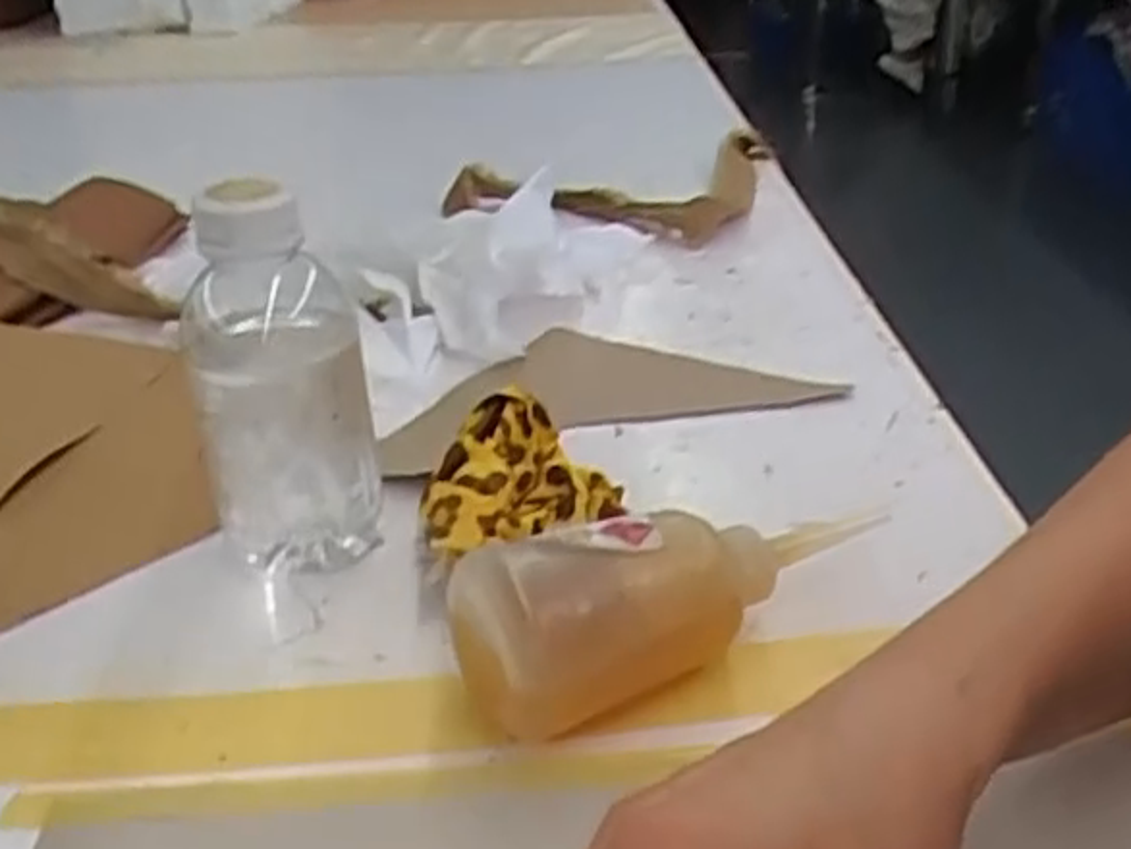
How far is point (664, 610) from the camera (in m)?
0.408
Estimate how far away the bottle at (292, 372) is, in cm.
48.6
